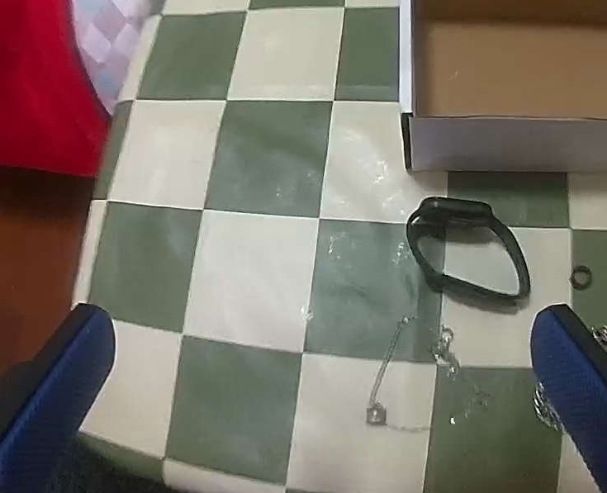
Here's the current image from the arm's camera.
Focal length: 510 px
If I'm looking through this camera, how far away is pixel <491, 37>? Answer: 12 in
Locate a green-and-cream checkered bench and estimate the distance from the camera (inches). Answer: <284, 62>, 13 in
Looking at this photo, is pixel <446, 408> farther from the camera than pixel <60, 210>? Yes or no? Answer: no
How far back from the lens is the small pendant? Answer: 11 in
